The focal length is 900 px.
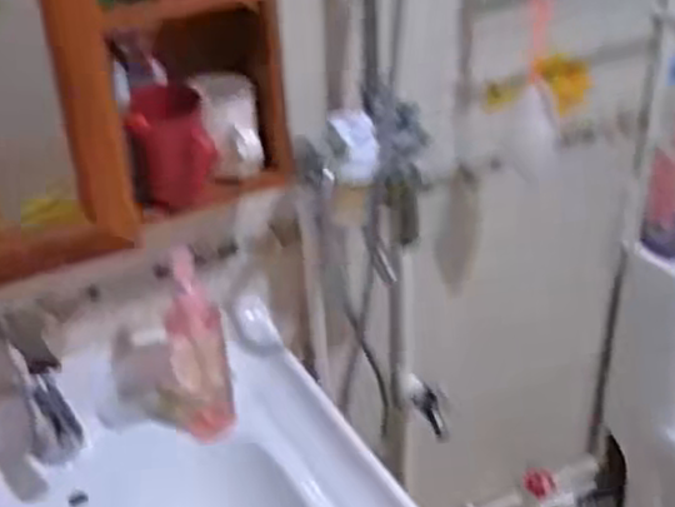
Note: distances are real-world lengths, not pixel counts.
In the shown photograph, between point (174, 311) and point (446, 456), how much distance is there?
2.878 ft

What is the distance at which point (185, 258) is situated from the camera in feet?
3.359

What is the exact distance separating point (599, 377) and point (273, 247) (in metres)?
0.794

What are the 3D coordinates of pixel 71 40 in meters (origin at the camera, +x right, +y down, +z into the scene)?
(-0.241, -0.193, 0.823)

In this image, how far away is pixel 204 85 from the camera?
962mm

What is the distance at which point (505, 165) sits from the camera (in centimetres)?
131.7

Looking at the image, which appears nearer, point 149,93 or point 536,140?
point 149,93

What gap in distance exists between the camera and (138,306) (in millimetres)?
1159

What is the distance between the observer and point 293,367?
1.156 meters

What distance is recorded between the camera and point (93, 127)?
0.871 metres

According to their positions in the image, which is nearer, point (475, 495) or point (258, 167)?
point (258, 167)

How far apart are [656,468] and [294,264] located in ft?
2.898

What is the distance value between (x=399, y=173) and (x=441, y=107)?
0.153 metres

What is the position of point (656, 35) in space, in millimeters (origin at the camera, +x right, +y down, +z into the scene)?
(482, -329, 1352)

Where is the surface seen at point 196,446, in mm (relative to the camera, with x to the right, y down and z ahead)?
(-174, 238, 1121)

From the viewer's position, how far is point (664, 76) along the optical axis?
55.23 inches

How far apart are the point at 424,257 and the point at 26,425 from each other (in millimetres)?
608

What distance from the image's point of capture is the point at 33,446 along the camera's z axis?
1.087m

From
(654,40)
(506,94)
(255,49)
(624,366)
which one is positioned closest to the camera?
(255,49)

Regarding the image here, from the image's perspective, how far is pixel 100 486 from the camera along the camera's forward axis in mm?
1094

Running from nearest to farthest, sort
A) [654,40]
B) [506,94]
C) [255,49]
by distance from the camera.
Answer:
[255,49]
[506,94]
[654,40]

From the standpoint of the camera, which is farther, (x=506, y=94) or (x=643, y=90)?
(x=643, y=90)

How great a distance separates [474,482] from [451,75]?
875 millimetres
